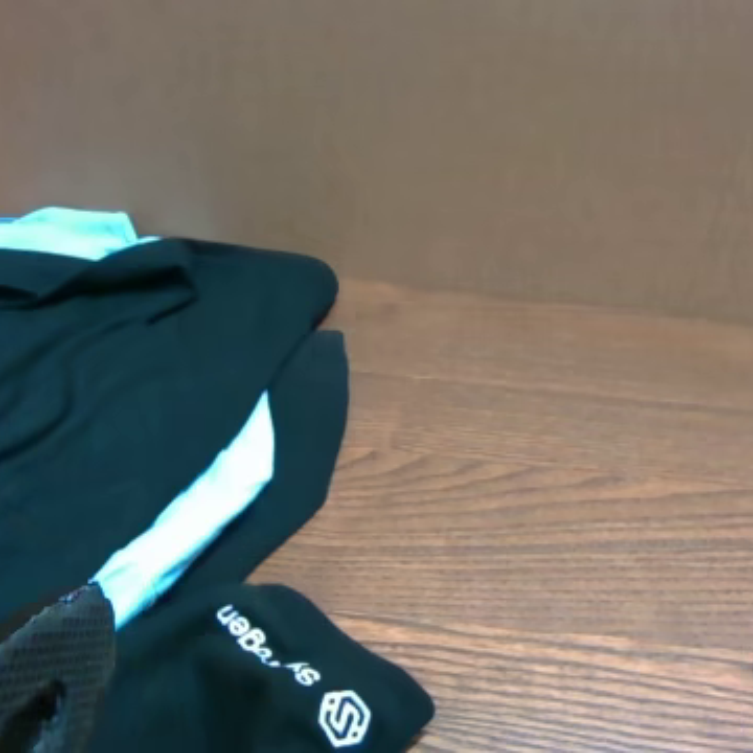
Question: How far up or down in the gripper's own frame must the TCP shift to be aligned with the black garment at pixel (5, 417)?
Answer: 11.0 cm down

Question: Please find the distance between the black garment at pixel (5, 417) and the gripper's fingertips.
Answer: 36.4 cm

